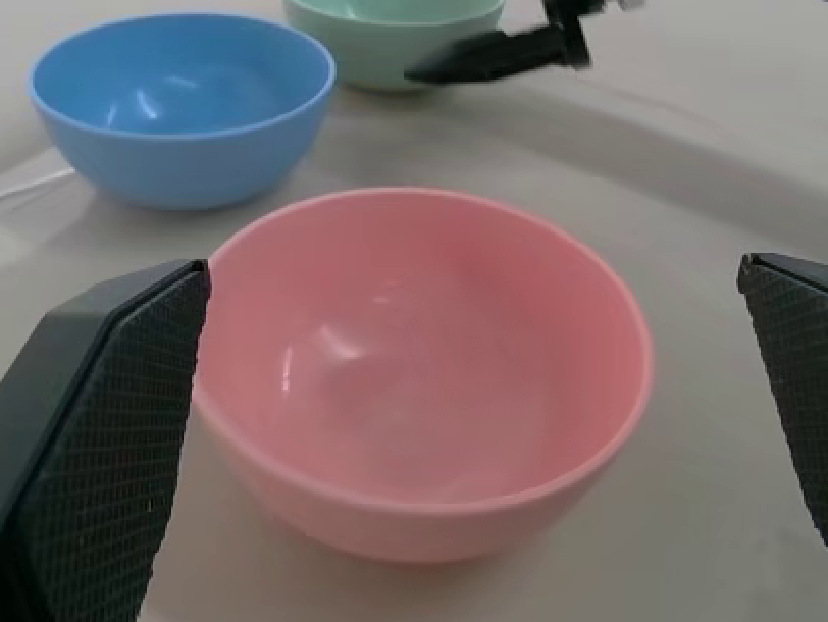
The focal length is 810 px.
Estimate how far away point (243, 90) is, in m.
0.428
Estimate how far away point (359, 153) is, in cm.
41.3
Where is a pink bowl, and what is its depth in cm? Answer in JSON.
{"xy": [425, 374], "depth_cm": 27.8}
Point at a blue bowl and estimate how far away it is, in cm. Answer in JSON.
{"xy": [188, 109], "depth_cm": 42.0}
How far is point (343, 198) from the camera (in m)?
0.293
